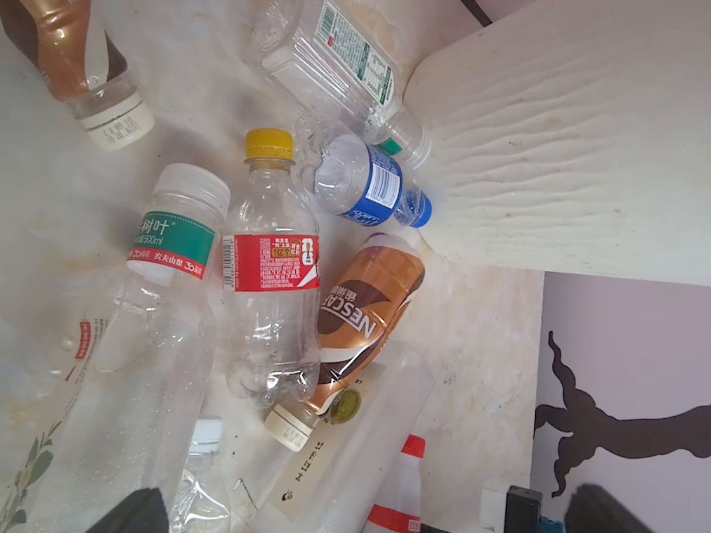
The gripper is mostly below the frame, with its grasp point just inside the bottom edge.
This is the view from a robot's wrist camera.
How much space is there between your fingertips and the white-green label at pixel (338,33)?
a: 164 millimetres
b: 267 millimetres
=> b
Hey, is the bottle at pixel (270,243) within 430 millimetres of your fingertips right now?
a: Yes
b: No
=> a
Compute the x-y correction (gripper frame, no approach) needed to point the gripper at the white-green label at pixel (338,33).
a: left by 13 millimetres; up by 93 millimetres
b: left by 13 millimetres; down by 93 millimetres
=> a
